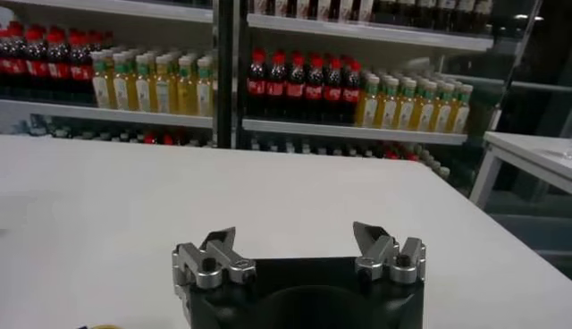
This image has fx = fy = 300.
the surface at (72, 274) vs the surface at (470, 187), which is further away
the surface at (470, 187)
Find the depth of the surface at (132, 71). Answer in centimeters. Round it.
108cm
Check whether the surface at (20, 185) lies at a greater depth than the surface at (405, 100). Yes or no?
no
Need depth of the surface at (327, 131) from the camera. Answer in centimeters. Round it.
114cm
Next, the distance between the surface at (72, 274) and the surface at (327, 131). Answer in centimeters. Round it.
95cm
What distance separates the surface at (372, 54) from the camera, in centimeters? Round it.
135cm
